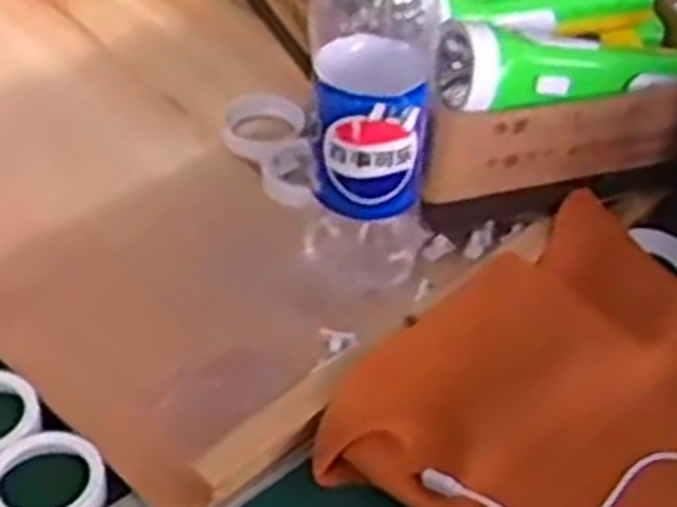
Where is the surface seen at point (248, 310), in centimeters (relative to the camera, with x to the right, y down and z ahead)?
(-4.8, 3.1, 61.7)

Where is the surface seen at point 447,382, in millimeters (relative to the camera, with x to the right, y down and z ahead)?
(56, 66, 572)

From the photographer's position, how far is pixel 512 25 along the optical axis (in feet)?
2.175

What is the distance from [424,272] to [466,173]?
7.2cm

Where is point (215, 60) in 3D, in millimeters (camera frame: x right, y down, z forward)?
(-86, -137, 812)

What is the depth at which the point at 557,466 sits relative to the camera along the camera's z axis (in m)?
0.557

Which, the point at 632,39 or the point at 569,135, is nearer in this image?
the point at 569,135

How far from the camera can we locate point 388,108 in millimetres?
549

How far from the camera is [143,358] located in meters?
0.582

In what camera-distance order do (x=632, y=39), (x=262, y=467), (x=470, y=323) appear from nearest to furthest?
(x=262, y=467), (x=470, y=323), (x=632, y=39)

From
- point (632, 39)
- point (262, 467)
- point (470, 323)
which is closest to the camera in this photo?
point (262, 467)

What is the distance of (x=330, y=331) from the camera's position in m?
0.611

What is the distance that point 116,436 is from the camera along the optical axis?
55.2cm

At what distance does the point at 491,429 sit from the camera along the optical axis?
56.5 cm

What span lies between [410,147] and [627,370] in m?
0.172

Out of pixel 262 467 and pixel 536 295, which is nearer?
pixel 262 467

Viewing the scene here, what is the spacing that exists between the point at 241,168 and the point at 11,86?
0.620 feet

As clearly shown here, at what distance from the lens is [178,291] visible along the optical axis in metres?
0.615

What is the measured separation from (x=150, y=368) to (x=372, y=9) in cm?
21.1

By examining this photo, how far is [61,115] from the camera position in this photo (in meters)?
0.783

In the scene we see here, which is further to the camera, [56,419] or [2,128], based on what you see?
[2,128]

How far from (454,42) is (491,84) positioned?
32mm

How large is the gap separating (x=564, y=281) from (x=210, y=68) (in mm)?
313
